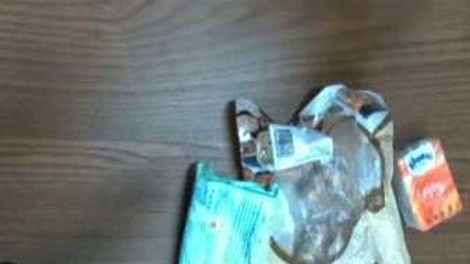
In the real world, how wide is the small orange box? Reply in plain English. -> About 5.5 centimetres, judging by the image.
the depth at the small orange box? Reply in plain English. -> It's 41.3 centimetres away.
